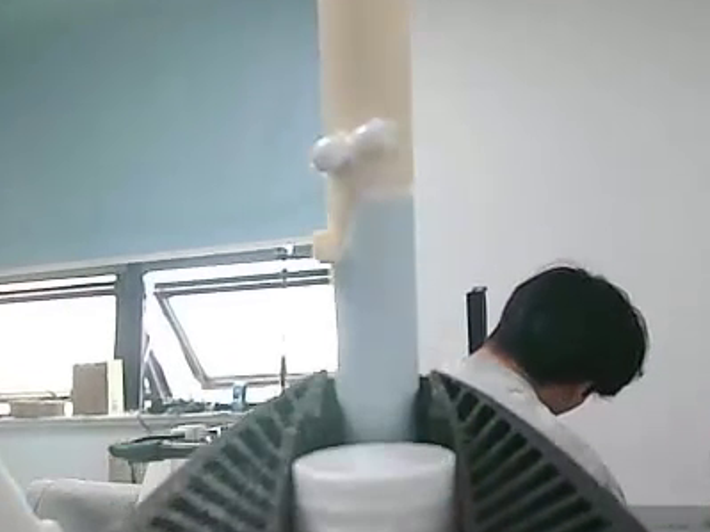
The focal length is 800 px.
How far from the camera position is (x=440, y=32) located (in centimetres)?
202.4

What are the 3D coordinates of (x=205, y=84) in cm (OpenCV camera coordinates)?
(-42.1, -51.7, 235.6)

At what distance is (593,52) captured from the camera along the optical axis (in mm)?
1850

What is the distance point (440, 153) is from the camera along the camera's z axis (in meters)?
1.991

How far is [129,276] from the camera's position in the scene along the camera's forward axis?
2.417m

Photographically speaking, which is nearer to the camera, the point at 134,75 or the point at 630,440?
the point at 630,440

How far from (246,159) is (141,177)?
0.344 metres

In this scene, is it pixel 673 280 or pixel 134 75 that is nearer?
pixel 673 280

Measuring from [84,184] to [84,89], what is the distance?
0.295 meters

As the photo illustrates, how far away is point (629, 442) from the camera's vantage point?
1.699 m

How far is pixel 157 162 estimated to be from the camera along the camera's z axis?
2.390 meters

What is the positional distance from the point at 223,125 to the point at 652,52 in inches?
46.38

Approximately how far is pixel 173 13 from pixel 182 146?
0.410 m

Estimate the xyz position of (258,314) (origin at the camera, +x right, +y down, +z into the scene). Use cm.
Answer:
(-26.1, 13.2, 225.2)

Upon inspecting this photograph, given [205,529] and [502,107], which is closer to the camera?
[205,529]

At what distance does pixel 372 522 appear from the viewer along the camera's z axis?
0.316 ft

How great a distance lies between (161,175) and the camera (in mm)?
2377
